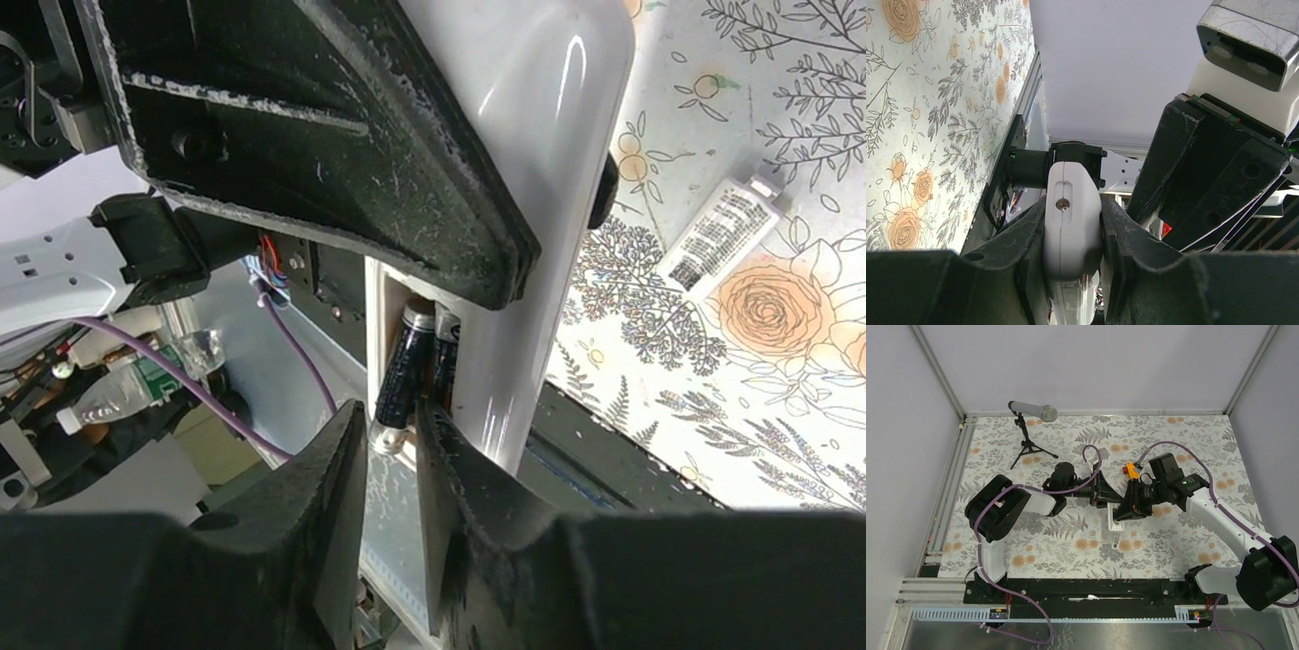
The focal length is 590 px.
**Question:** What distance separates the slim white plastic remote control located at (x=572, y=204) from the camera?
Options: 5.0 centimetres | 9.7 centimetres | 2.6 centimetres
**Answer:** 9.7 centimetres

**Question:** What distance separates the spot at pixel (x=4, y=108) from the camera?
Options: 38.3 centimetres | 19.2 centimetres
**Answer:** 19.2 centimetres

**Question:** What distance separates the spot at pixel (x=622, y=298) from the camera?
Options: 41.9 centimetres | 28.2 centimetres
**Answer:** 28.2 centimetres

